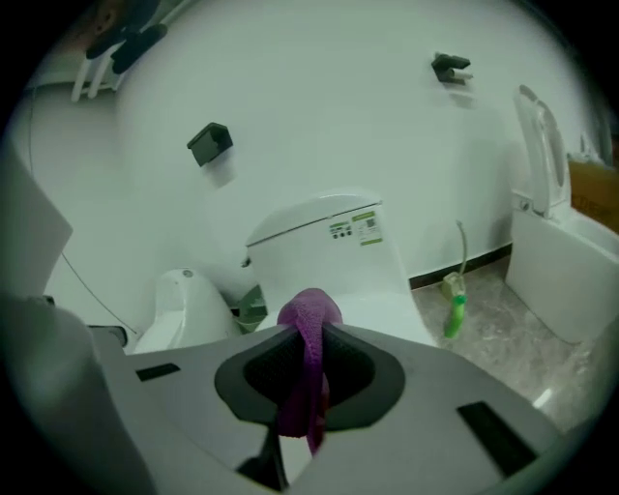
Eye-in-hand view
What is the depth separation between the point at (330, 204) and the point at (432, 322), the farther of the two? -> 21.8cm
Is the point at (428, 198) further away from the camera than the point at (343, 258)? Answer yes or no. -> yes
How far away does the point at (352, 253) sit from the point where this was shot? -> 33.8cm
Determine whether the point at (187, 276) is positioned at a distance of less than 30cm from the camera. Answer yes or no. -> no
